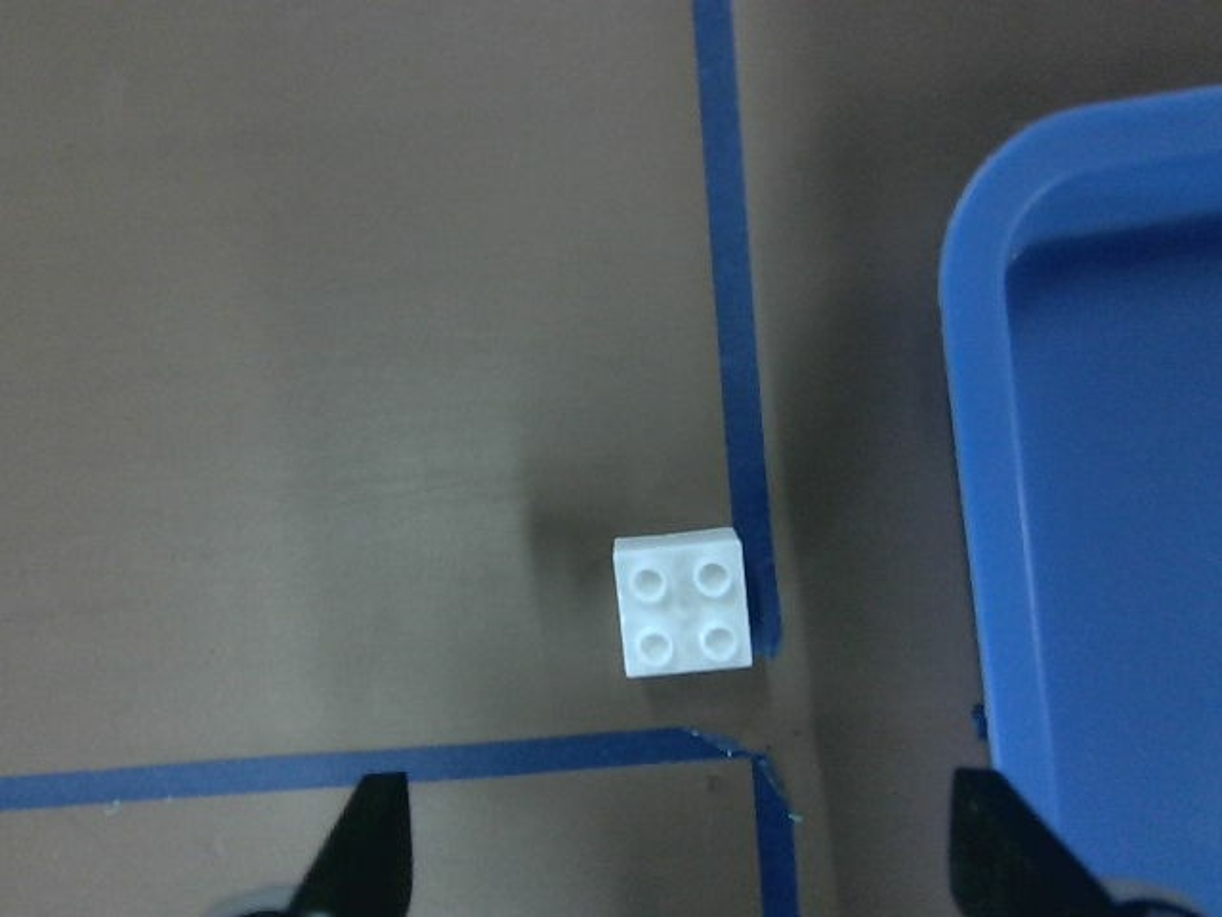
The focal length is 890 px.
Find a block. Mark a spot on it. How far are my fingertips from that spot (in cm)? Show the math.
Where the fingertips would meet: pixel (684, 779), depth ~ 16.0 cm
Block: pixel (680, 591), depth ~ 21.8 cm
Forward = object depth - fingertip depth = 21.8 - 16.0 = 5.8 cm
Right of the fingertips ~ 0.4 cm
Down from the fingertips ~ -2.6 cm
Straight-line distance = sqrt(forward**2 + right**2 + down**2) = sqrt(5.8**2 + 0.4**2 + (-2.6)**2) = 6.4 cm
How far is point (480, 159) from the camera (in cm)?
23.0
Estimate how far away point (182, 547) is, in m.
0.243
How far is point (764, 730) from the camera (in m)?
0.242
